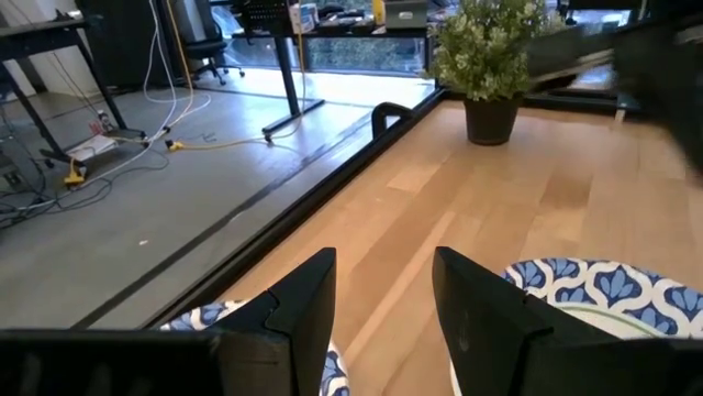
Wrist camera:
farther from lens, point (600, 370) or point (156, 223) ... point (156, 223)
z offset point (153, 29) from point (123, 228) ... 1.49 m
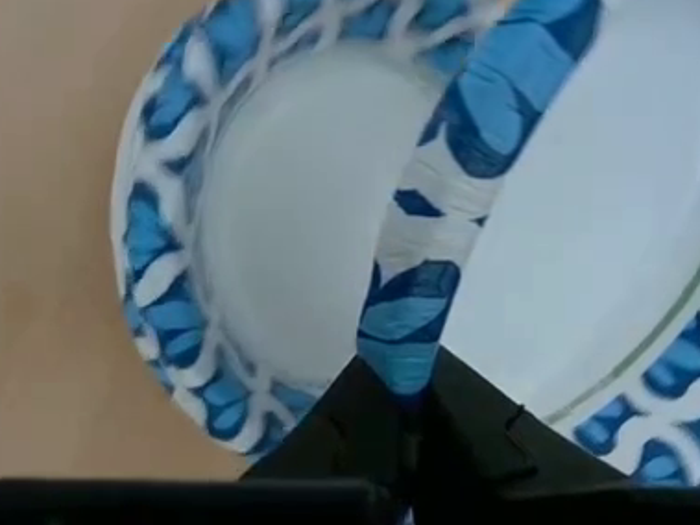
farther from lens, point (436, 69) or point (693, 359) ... point (436, 69)
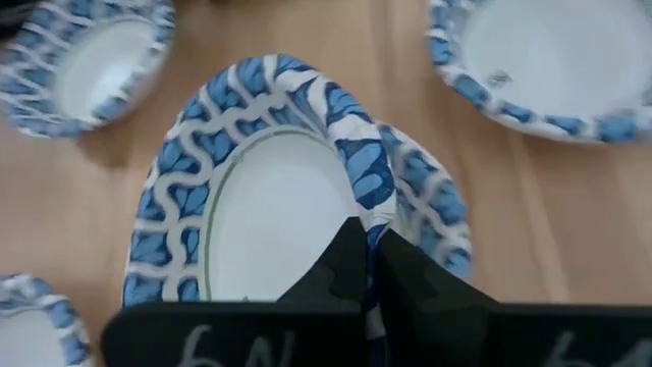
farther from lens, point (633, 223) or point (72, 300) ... point (72, 300)
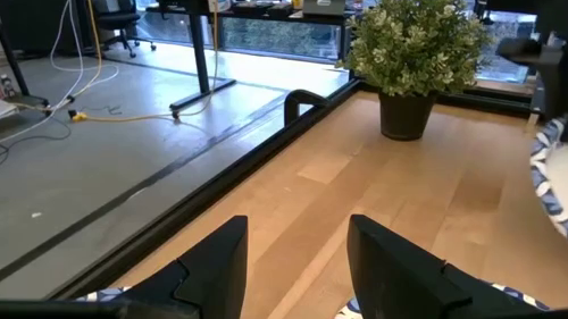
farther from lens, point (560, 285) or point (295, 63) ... point (295, 63)
